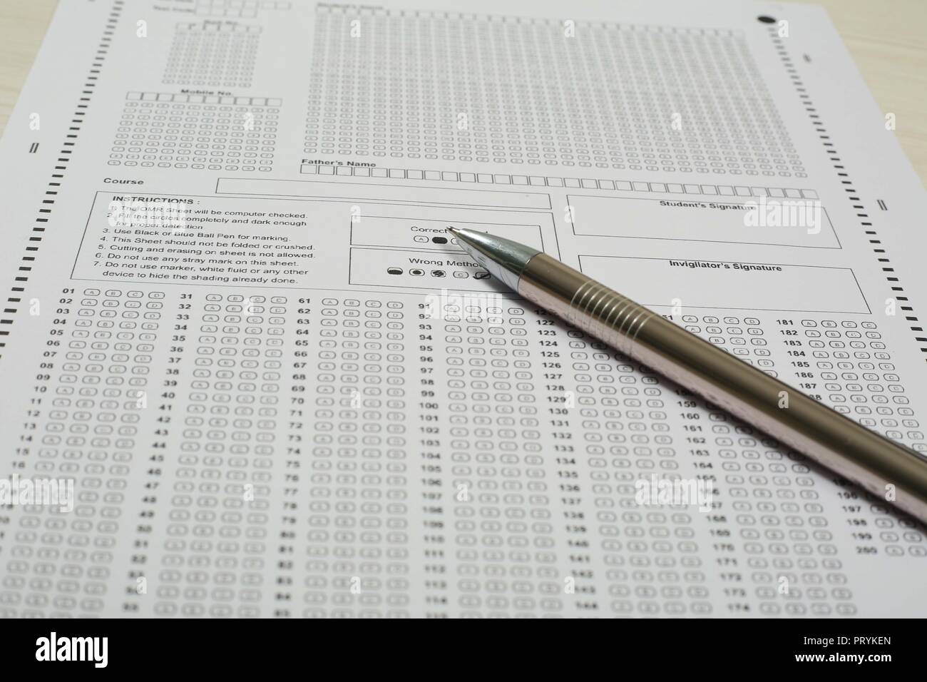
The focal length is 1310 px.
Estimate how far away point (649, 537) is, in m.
0.255
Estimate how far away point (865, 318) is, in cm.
29.6
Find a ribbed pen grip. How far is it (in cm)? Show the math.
Pixel: (583, 302)
Edge pixels: (525, 270), (639, 332)
Size in pixels = sqrt((639 - 525)^2 + (332 - 270)^2) = 130 px
Real size ≈ 2.8 cm
Depth = focal length * real size / size in pixels = 1310 * 2.8 / 130 = 28.2 cm
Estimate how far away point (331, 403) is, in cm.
27.0
